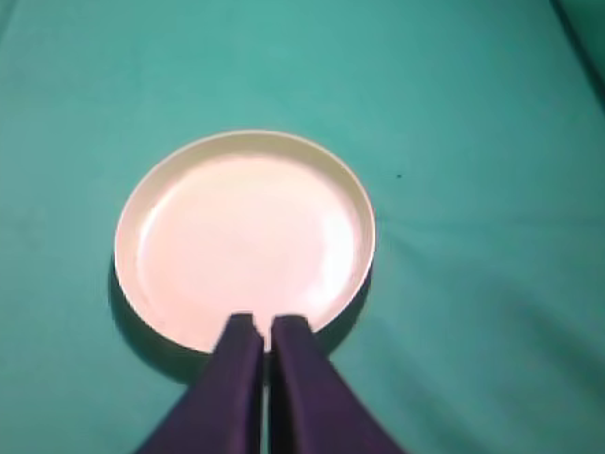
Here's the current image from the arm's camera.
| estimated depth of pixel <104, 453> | 42 cm |
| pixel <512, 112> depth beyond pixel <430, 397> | 11 cm |
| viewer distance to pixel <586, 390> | 43 cm |
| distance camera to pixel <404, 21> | 60 cm |
